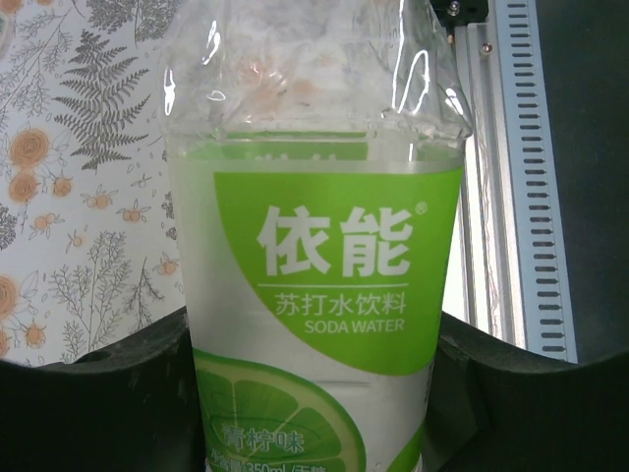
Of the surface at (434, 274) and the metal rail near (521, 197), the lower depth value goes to the surface at (434, 274).
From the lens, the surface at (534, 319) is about 0.324m away.
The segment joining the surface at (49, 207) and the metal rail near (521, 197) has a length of 0.440m.
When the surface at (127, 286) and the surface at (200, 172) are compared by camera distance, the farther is the surface at (127, 286).
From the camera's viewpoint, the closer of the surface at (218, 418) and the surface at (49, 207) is the surface at (218, 418).
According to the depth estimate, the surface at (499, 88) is 0.367m from the camera.
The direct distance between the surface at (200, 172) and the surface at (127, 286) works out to 0.324m.
